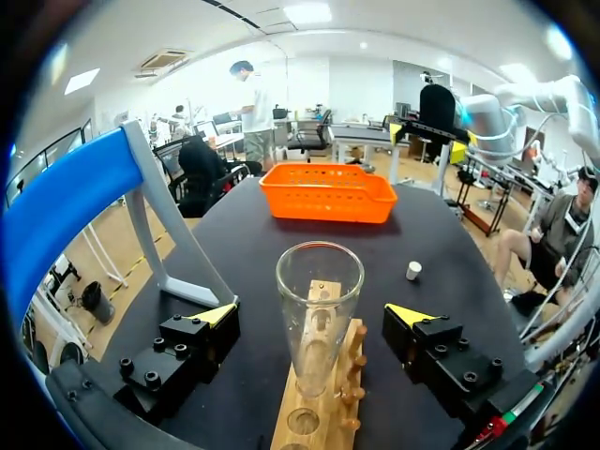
Looking at this photo, what's the depth of the surface at (146, 178) in m? Just the number.
0.14
What's the camera-distance offset of the surface at (234, 120) beyond the surface at (396, 346) in m? Just the number.
4.42
Guess how far the surface at (289, 65) is from the lens. Report lengths in m. Just the number.
3.54
What's the z-distance of the surface at (412, 91) from the camera in m? Just the number.
3.58
Find the depth of the surface at (258, 246). Report lengths in m. Just the number.
0.38
Estimate the distance between the camera and the surface at (456, 195). Report lengths in m. Just the number.
2.41
